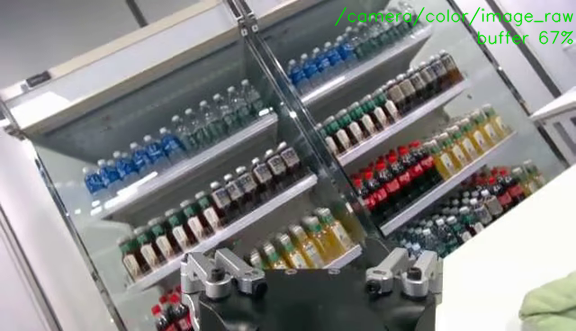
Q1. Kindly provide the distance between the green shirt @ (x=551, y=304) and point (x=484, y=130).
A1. 1.35 m

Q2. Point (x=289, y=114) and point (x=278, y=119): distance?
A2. 0.15 m

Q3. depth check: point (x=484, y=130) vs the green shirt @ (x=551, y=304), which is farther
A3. point (x=484, y=130)

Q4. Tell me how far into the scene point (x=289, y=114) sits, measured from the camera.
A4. 1.25 m

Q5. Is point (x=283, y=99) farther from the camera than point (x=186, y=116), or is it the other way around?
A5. point (x=186, y=116)

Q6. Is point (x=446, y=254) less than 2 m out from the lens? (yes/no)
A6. yes

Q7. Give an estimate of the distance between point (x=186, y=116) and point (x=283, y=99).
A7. 0.56 m

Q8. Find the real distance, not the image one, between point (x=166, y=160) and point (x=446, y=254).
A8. 1.34 m

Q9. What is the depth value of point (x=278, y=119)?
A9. 1.39 m

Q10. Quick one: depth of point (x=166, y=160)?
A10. 1.39 m

